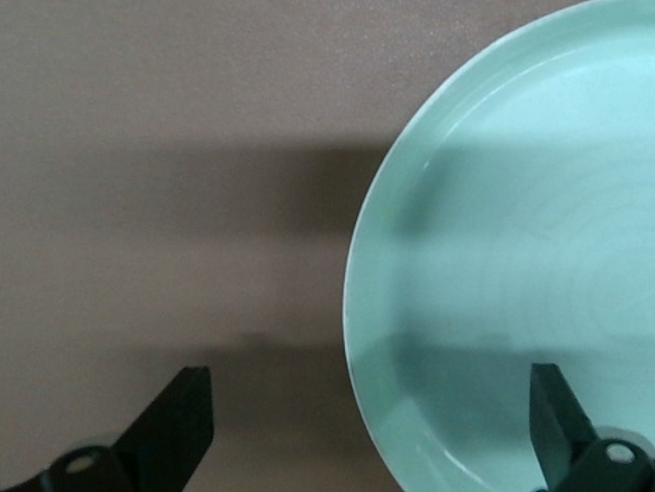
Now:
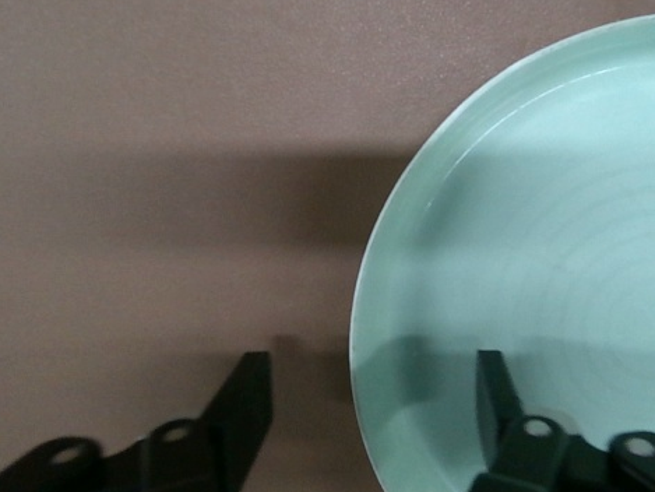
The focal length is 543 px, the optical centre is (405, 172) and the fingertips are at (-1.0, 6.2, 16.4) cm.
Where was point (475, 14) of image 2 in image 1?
out of view
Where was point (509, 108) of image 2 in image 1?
[495, 83]
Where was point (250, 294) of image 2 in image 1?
[245, 281]
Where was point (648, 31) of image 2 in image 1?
[629, 7]
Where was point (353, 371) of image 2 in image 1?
[350, 361]
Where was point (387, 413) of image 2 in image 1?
[389, 403]
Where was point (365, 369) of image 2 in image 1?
[362, 360]
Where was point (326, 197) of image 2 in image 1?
[319, 177]
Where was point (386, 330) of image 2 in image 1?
[379, 319]
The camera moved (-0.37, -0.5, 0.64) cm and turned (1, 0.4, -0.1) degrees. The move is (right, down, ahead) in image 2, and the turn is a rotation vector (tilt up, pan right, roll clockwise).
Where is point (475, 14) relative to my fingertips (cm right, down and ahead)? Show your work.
Match in image 1: out of view, so can't triangulate
Estimated depth: about 15.6 cm
Right of the camera = (x - centre x) * depth / focal length = (475 - 405) * 15.6 / 543 = 2.0 cm
Down from the camera = (y - centre y) * depth / focal length = (14 - 172) * 15.6 / 543 = -4.5 cm
Offset = (right, down, depth) - fingertips = (2.0, -4.5, 15.6) - (-1.0, 6.2, 16.4) = (3.0, -10.7, -0.8) cm
Would closing now pinch that exact spot? no
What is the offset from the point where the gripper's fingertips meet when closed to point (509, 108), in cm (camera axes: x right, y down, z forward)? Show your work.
Match in image 1: (495, 83)
Lens distortion: small
Corrected for the turn = (495, 83) rotated by (-1, -0.4, 0.1) degrees = (491, 93)
Disparity in x = 491 - 509 = -18 px
Pixels from centre = 491 - 405 = 86 px
Depth = (focal length * move right - pixels from centre * move ahead) / disparity = (543 * (-0.37) - 86 * 0.64) / (-18) = (-200.91 - 55.04) / (-18) = -255.95 / (-18) = 14.2 cm
Right of the camera = (x - centre x) * depth / focal length = (509 - 405) * 14.2 / 543 = 2.7 cm
Down from the camera = (y - centre y) * depth / focal length = (108 - 172) * 14.2 / 543 = -1.7 cm
Offset = (right, down, depth) - fingertips = (2.7, -1.7, 14.2) - (-1.0, 6.2, 16.4) = (3.7, -7.9, -2.2) cm
Would closing now pinch that exact spot? no
